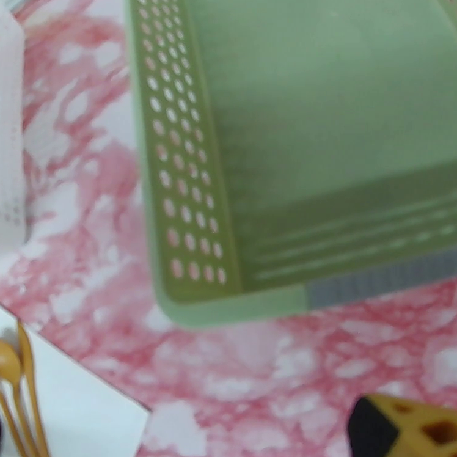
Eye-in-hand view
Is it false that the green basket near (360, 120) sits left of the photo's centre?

yes

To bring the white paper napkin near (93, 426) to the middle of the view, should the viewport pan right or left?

left

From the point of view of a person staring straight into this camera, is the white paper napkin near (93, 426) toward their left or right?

right

